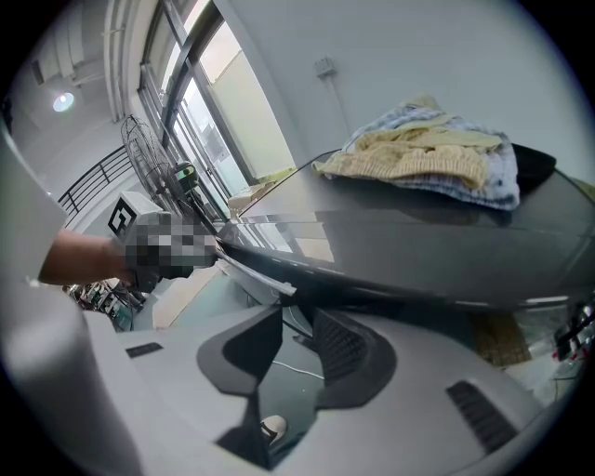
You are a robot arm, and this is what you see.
Give me the depth of pixel x=324, y=223.
1) 4.6 centimeters
2) 2.8 centimeters
3) 12.3 centimeters
4) 7.5 centimeters
-> 3
need distance pixel x=204, y=175 to pixel x=361, y=286
1) 47.1 centimeters
2) 282.7 centimeters
3) 85.6 centimeters
4) 155.5 centimeters
-> 2
In the actual world, pixel x=296, y=177 is how far from pixel x=272, y=137?
1) 54.5 centimeters
2) 25.4 centimeters
3) 116.9 centimeters
-> 3
Which is closer to the camera if you compare pixel x=204, y=175 and pixel x=296, y=177?
1) pixel x=296, y=177
2) pixel x=204, y=175
-> 1
Say which is nearer to the lens: pixel x=265, y=140 or pixel x=362, y=262.
1) pixel x=362, y=262
2) pixel x=265, y=140
-> 1
Compute the depth of pixel x=361, y=286 in camera coordinates.
1) 4.8 centimeters
2) 8.0 centimeters
-> 2
